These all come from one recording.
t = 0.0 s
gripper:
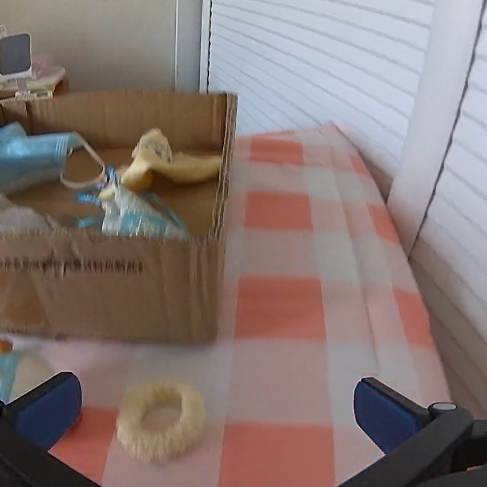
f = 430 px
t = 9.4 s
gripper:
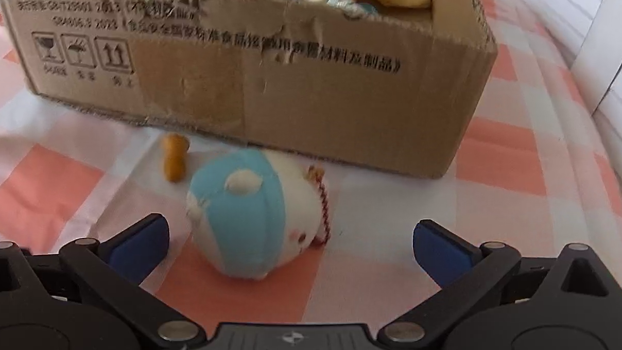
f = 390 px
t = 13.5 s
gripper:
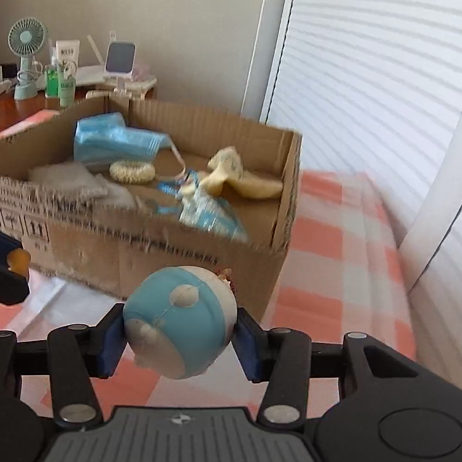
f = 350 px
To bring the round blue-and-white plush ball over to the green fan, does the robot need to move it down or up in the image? up
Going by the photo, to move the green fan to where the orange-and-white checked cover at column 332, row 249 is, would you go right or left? right
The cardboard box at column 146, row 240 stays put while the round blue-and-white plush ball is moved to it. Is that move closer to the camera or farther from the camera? farther
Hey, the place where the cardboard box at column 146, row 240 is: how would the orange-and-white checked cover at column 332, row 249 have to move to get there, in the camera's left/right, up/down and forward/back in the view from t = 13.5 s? left: 6.6in, up: 0.5in and back: 4.5in
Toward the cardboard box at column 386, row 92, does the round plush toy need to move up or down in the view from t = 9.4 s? up
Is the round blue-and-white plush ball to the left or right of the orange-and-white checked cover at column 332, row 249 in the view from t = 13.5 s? left
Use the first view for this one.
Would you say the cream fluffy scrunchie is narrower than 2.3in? yes
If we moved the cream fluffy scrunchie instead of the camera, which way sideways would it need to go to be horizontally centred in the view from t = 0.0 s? right
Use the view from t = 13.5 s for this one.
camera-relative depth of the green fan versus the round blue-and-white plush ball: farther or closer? farther
